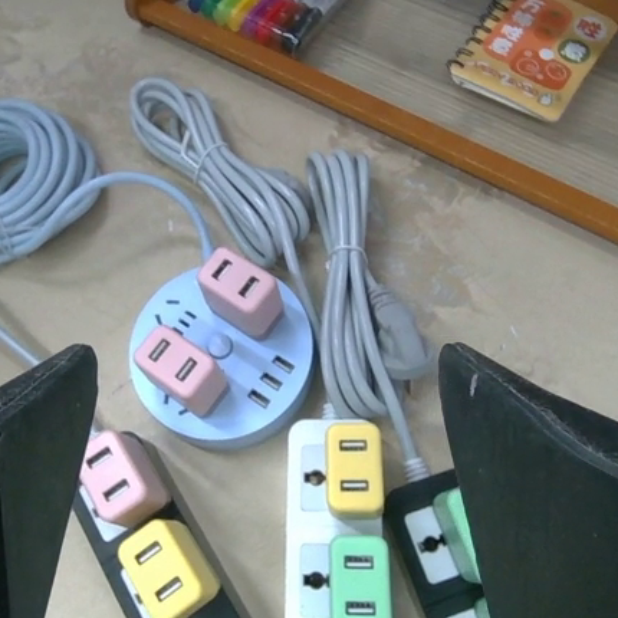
[request] What's the lateral misalignment of the yellow plug at 352,439 relative to the jaws?
[reply] right 3.8 centimetres
[request] Quick one: depth of the yellow plug at 352,439?
[reply] 28.9 centimetres
